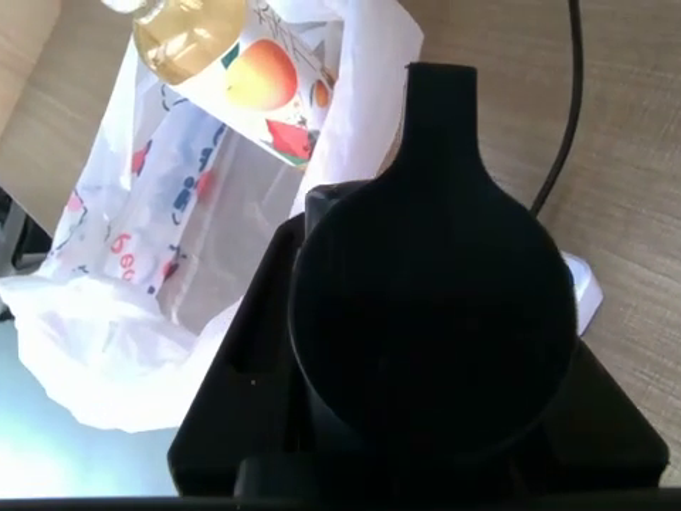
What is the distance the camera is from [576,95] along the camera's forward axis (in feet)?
0.791

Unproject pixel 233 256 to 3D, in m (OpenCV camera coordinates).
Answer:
(-0.083, 0.000, 0.359)

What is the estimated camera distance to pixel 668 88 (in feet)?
0.726

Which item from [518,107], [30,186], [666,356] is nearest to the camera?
[666,356]

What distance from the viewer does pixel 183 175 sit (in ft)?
1.182

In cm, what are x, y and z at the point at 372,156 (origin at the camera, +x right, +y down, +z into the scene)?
(1.9, -6.0, 28.3)

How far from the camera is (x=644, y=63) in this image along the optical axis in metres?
0.229

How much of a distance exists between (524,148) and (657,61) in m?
0.072

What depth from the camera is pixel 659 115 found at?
0.221m

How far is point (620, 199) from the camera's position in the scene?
222 mm

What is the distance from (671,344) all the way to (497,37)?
0.630 feet

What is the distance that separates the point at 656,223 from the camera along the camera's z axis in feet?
0.696

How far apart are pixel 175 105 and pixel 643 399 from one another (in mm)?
345

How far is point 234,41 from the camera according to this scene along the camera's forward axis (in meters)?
0.228

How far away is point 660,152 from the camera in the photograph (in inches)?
8.56

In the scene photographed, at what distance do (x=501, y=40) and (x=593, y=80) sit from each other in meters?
0.061

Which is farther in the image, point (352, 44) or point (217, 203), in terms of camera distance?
point (217, 203)

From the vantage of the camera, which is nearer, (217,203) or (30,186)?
(217,203)

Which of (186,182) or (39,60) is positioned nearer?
(186,182)

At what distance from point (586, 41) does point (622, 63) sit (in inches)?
0.92

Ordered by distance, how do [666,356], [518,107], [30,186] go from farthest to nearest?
1. [30,186]
2. [518,107]
3. [666,356]

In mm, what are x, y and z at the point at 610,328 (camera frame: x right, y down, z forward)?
(124, 34, 212)
